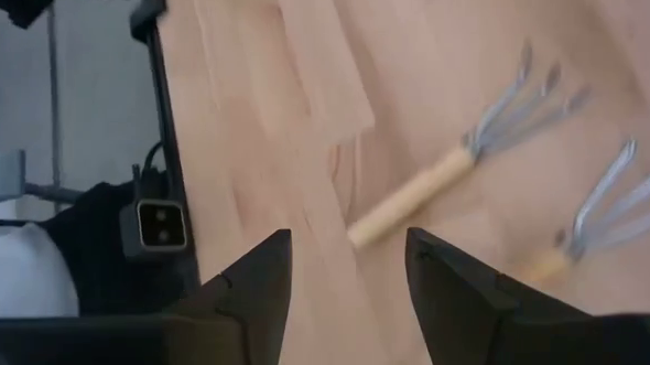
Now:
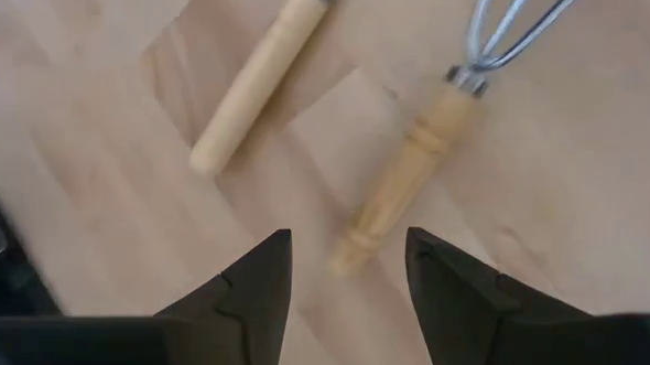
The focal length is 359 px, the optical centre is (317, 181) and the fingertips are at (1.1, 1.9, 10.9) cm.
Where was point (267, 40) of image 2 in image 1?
[428, 171]
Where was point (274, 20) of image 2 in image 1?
[437, 160]
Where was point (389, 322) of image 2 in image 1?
out of view
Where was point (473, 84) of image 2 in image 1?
[575, 251]
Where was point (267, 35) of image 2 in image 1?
[429, 169]
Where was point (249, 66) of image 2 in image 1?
[409, 185]
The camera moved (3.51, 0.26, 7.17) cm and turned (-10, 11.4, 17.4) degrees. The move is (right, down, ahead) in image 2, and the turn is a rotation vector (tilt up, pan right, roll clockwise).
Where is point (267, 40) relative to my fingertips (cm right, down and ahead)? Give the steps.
Same point in image 1: (428, 171)
Lens distortion: small
Corrected for the turn = (428, 171) rotated by (10, -11.4, -17.4) degrees = (339, 88)
Shift in x = 339 - 267 = 72 px
Pixels from centre = 339 - 317 = 22 px
Depth = (focal length × move right - pixels from centre × move ahead) / shift = (359 × 3.51 - 22 × 7.17) / 72 = (1260.09 - 157.74) / 72 = 1102.35 / 72 = 15.3 cm
Right of the camera = (x - centre x) × depth / focal length = (267 - 317) × 15.3 / 359 = -2.1 cm
Down from the camera = (y - centre y) × depth / focal length = (40 - 181) × 15.3 / 359 = -6.0 cm
Offset = (right, down, depth) - fingertips = (-2.1, -6.0, 15.3) - (1.1, 1.9, 10.9) = (-3.2, -7.9, 4.4) cm
Between the fingers? no
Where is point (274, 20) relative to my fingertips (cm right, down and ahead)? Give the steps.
Same point in image 1: (437, 160)
Lens distortion: small
Corrected for the turn = (437, 160) rotated by (10, -11.4, -17.4) degrees = (344, 75)
Shift in x = 344 - 274 = 70 px
Pixels from centre = 344 - 317 = 27 px
Depth = (focal length × move right - pixels from centre × move ahead) / shift = (359 × 3.51 - 27 × 7.17) / 70 = (1260.09 - 193.59) / 70 = 1066.5 / 70 = 15.2 cm
Right of the camera = (x - centre x) × depth / focal length = (274 - 317) × 15.2 / 359 = -1.8 cm
Down from the camera = (y - centre y) × depth / focal length = (20 - 181) × 15.2 / 359 = -6.8 cm
Offset = (right, down, depth) - fingertips = (-1.8, -6.8, 15.2) - (1.1, 1.9, 10.9) = (-2.9, -8.7, 4.3) cm
Between the fingers? no
